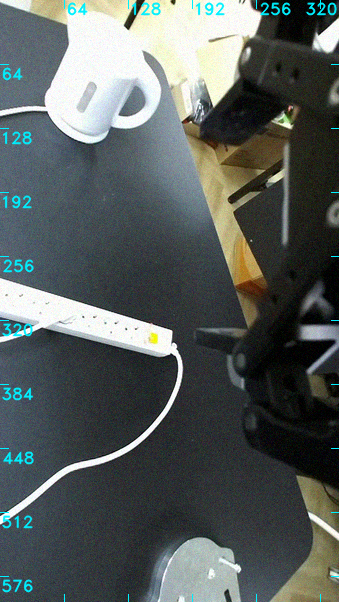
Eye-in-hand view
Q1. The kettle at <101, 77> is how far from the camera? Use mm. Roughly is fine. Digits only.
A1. 638

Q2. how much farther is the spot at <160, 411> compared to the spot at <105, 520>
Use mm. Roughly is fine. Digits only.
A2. 106

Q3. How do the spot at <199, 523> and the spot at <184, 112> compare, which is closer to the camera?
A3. spot at <199, 523>

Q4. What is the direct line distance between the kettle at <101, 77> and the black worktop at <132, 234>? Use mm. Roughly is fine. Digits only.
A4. 291

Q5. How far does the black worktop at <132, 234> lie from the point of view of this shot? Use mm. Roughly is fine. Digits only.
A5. 734

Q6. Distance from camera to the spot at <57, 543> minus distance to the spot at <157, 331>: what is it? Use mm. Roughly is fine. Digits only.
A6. -153

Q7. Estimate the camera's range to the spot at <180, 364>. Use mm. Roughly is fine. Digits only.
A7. 698

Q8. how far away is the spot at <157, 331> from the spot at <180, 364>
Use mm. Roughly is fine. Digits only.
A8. 92

